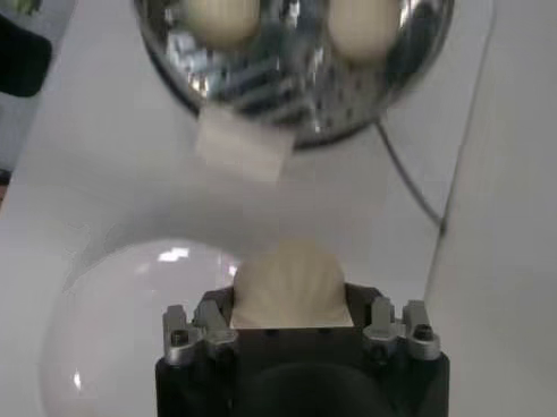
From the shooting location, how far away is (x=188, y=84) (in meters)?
0.371

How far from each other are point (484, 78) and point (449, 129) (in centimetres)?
10.7

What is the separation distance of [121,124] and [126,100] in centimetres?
3.4

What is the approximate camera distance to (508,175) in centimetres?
58.0

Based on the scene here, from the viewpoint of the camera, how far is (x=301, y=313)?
0.742ft

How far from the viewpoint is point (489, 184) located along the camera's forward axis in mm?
569

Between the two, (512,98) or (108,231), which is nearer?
(108,231)

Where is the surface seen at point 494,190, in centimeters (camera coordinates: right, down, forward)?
(33.2, -2.7, 57.0)

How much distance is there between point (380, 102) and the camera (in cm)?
35.7

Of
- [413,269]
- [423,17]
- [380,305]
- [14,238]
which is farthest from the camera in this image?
[413,269]

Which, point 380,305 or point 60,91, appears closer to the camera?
point 380,305

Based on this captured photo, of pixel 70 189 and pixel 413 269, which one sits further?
pixel 413 269

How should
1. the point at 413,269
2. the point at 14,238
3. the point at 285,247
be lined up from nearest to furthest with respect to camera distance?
1. the point at 285,247
2. the point at 14,238
3. the point at 413,269

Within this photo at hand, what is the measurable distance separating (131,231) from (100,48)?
0.254 m

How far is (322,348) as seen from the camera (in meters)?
0.150

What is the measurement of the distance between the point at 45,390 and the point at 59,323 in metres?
0.084

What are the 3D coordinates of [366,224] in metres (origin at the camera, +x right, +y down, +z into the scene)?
(0.131, 0.025, 0.552)

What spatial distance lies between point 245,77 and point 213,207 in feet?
0.650

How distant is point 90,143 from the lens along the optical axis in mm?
502

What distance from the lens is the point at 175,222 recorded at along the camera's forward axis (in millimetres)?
511

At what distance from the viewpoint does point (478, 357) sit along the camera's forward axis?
1.667 feet

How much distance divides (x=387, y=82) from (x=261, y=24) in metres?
0.141

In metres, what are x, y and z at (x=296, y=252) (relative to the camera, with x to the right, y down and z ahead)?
(0.012, 0.028, 0.239)
